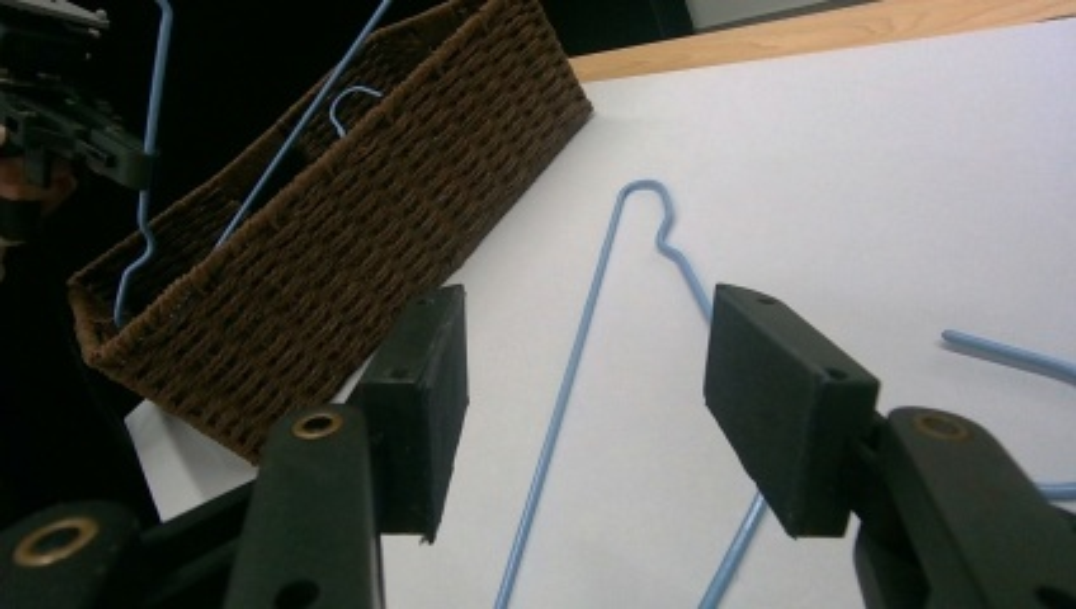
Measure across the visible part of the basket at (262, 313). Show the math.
Actual size ≈ 36.6 cm
Edge pixels: (135, 393), (560, 50)
Size in the image = √((560 - 135)² + (393 - 50)²) = 546 px
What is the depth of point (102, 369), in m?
0.287
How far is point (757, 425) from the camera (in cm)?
8.8
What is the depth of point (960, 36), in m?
0.312
